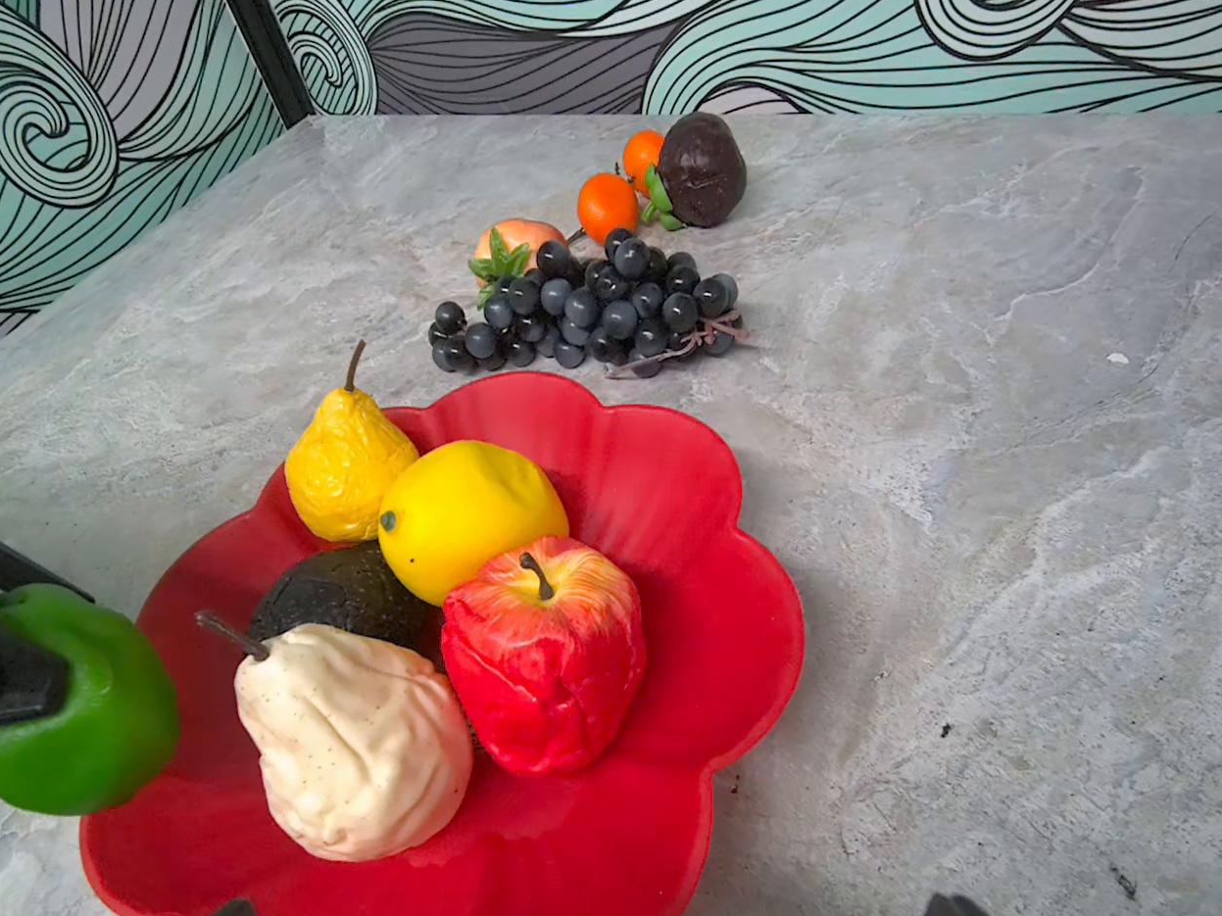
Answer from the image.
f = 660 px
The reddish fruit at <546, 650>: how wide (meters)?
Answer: The estimated width of the reddish fruit at <546, 650> is 0.063 m.
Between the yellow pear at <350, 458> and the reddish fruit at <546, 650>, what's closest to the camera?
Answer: Weighing the yellow pear at <350, 458> against the reddish fruit at <546, 650> for camera distance, the nearer is the reddish fruit.
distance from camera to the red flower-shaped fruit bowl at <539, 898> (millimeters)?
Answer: The distance from the camera to the red flower-shaped fruit bowl at <539, 898> is 205 mm.
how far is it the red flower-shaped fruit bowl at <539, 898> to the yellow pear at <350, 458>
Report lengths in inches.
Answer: The real-world distance between the red flower-shaped fruit bowl at <539, 898> and the yellow pear at <350, 458> is approximately 6.7 in.
